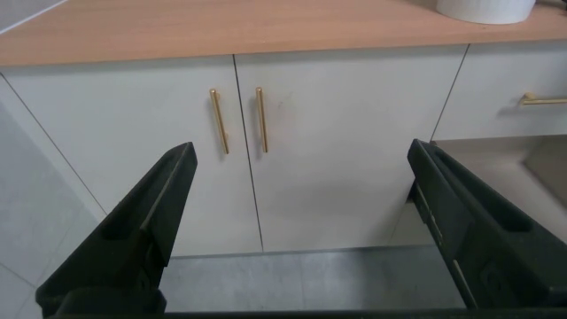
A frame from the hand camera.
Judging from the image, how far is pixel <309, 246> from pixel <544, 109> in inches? 27.0 inches
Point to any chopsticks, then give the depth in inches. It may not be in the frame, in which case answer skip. skip
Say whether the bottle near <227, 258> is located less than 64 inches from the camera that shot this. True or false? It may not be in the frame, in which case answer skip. skip
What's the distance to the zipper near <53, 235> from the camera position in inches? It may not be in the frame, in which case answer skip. skip
